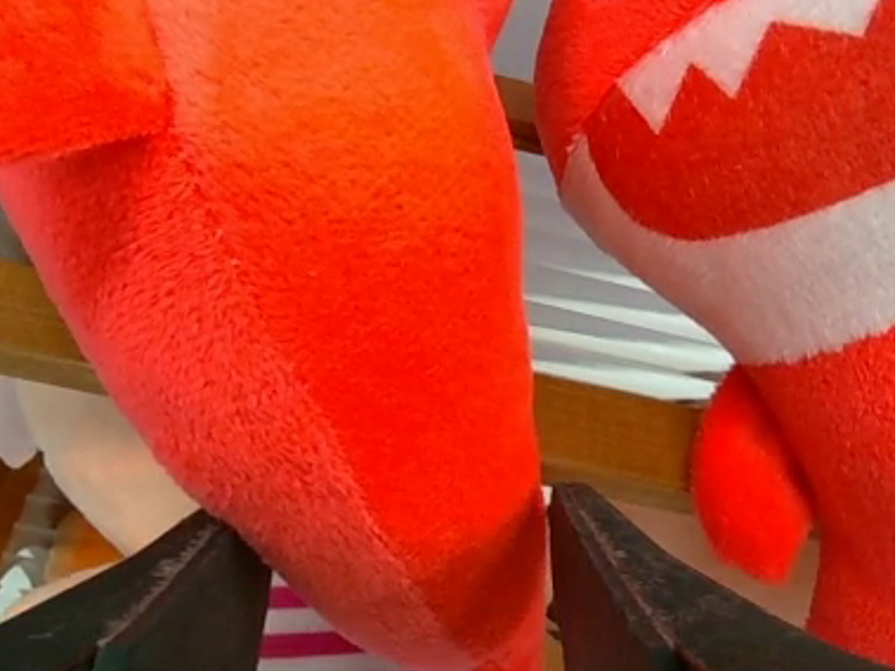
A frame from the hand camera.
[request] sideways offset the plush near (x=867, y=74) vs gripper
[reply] Should be 6.2 cm to the right.
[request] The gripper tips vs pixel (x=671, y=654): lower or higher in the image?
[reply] In the image, the gripper tips appear higher than pixel (x=671, y=654).
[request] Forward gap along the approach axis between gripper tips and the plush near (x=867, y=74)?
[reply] I'd say 2.8 cm.
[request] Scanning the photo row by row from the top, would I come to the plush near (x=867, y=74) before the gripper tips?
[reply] Yes.
